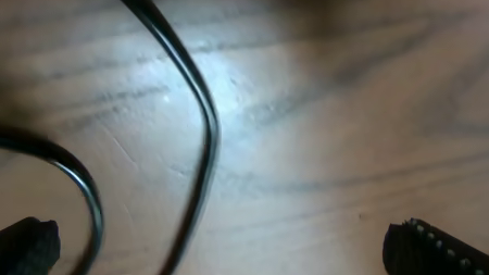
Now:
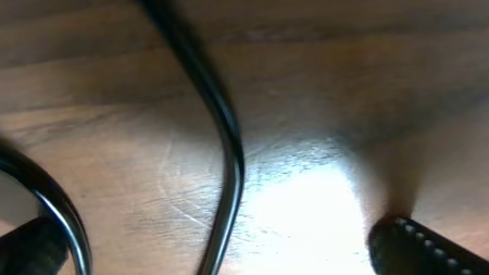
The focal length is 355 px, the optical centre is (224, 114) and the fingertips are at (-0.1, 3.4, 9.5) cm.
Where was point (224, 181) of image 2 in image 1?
[203, 140]
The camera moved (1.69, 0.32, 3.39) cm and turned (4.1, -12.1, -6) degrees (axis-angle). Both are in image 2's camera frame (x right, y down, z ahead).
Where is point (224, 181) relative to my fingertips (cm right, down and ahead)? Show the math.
Match in image 1: (203, 140)
Lens distortion: small
With the camera's turn undone = (203, 140) rotated by (-4.1, 12.1, 6) degrees = (274, 168)
Parallax in x = 274 - 224 = 50 px
Pixels from centre = 274 - 224 = 50 px
Depth = (focal length * move right - pixels from centre * move ahead) / parallax = (355 * 1.69 - 50 * 3.39) / 50 = (599.95 - 169.5) / 50 = 430.45 / 50 = 8.6 cm
Right of the camera = (x - centre x) * depth / focal length = (224 - 224) * 8.6 / 355 = 0.0 cm
Down from the camera = (y - centre y) * depth / focal length = (181 - 114) * 8.6 / 355 = 1.6 cm
Offset = (right, down, depth) - fingertips = (0.0, 1.6, 8.6) - (-0.1, 3.4, 9.5) = (0.1, -1.8, -0.9) cm
Between the fingers? no
